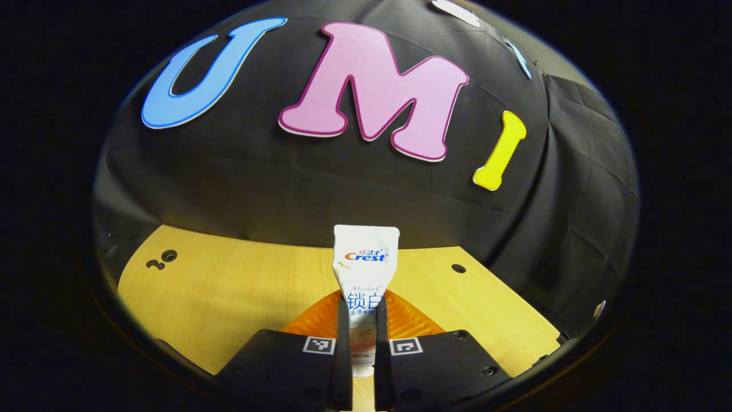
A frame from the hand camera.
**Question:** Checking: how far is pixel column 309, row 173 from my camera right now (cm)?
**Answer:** Roughly 33.2 centimetres from the viewpoint.

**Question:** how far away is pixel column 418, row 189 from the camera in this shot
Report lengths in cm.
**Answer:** The camera is 41.7 centimetres from pixel column 418, row 189.

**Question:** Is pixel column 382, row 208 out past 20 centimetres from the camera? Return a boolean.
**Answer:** True

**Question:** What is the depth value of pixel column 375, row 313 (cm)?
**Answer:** The camera is 11.4 centimetres from pixel column 375, row 313.

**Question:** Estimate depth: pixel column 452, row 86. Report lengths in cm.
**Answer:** Roughly 27.3 centimetres.

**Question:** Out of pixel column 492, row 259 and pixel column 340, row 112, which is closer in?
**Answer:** Pixel column 340, row 112 is closer to the camera.

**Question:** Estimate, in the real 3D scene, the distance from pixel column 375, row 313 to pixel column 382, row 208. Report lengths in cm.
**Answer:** Just about 32.6 centimetres.

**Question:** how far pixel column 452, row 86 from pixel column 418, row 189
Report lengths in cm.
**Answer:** That's roughly 29.5 centimetres.

